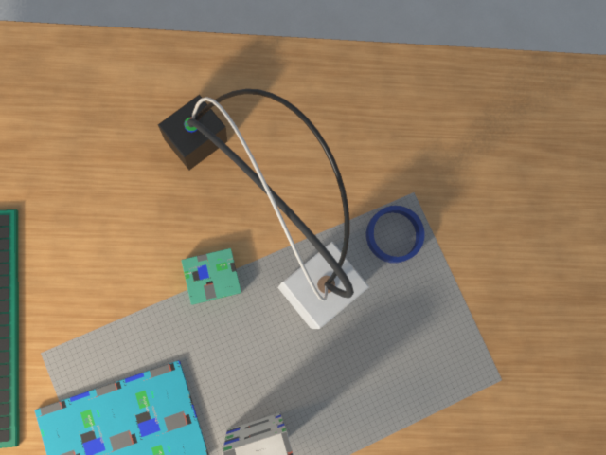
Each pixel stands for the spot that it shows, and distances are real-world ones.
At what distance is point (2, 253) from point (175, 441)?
1.284 ft

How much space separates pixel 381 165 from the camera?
1.05 meters

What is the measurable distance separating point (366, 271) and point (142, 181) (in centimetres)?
39.4

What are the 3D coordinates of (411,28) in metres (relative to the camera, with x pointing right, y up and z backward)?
(0.311, 0.569, -1.787)

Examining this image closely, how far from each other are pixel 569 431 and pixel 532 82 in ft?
1.94

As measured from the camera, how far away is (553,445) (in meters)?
1.00

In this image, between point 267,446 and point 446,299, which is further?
point 446,299

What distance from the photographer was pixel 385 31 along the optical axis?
1779 mm

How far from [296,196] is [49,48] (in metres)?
0.48

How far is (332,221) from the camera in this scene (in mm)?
1028

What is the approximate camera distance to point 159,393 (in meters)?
0.95

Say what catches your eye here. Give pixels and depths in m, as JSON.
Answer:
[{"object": "box", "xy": [211, 276], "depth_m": 0.970}]

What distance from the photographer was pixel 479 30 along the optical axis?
1804 millimetres

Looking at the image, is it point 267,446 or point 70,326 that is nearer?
point 267,446

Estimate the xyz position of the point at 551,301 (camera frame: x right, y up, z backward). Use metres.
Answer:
(0.415, -0.124, -1.040)

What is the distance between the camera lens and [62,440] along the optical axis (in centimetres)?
92.8

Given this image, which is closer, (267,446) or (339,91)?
(267,446)

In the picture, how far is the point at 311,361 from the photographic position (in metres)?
0.99
